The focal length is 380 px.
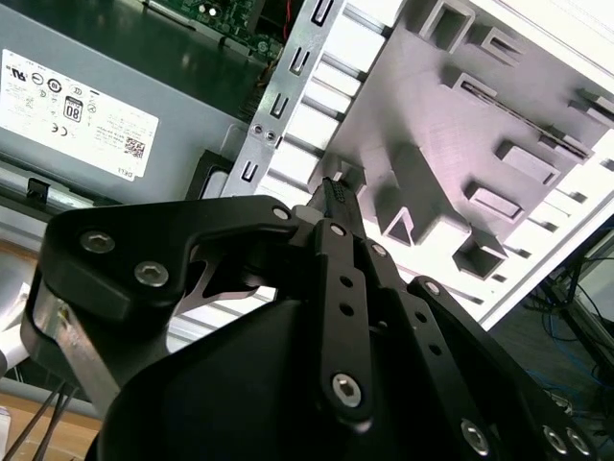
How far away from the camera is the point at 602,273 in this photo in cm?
127.4

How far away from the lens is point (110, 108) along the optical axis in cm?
19.4

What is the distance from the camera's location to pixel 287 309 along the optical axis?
0.086 m

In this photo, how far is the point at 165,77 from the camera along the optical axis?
19.6 cm

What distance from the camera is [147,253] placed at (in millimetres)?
79

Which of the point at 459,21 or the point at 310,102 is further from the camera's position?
the point at 310,102

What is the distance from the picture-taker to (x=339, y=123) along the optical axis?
353mm

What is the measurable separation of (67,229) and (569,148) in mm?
380

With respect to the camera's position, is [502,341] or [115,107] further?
[502,341]

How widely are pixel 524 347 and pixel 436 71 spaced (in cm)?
171.4

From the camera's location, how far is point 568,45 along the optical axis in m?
0.310

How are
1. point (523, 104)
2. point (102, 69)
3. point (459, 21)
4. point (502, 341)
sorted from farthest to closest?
point (502, 341) → point (523, 104) → point (459, 21) → point (102, 69)

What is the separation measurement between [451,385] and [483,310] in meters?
0.446

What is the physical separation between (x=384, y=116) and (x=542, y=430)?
0.302 meters

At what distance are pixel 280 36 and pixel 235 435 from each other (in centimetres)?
16.9

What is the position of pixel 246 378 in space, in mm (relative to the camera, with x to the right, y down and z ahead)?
(-10, 26, 65)

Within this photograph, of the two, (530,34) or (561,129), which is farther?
(561,129)

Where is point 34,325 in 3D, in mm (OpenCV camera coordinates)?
(-59, 21, 81)

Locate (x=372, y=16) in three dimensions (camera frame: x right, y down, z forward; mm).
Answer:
(54, -171, 306)

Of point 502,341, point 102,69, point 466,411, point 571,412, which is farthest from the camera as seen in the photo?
point 571,412

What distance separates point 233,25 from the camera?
29.8cm

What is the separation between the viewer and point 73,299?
0.236ft
